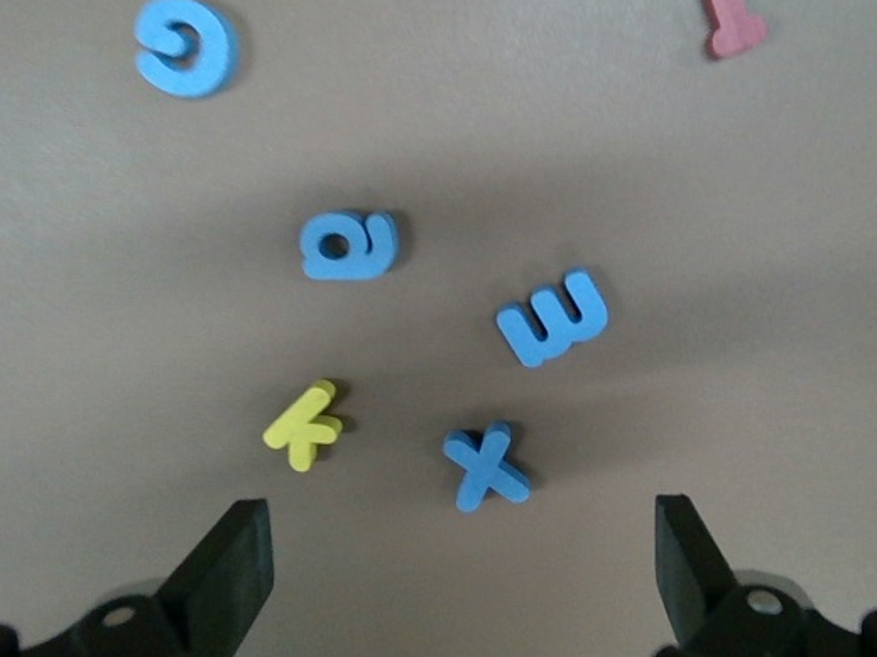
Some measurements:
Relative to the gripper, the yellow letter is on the left.
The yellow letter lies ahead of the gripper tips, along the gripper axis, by 8.6 centimeters.
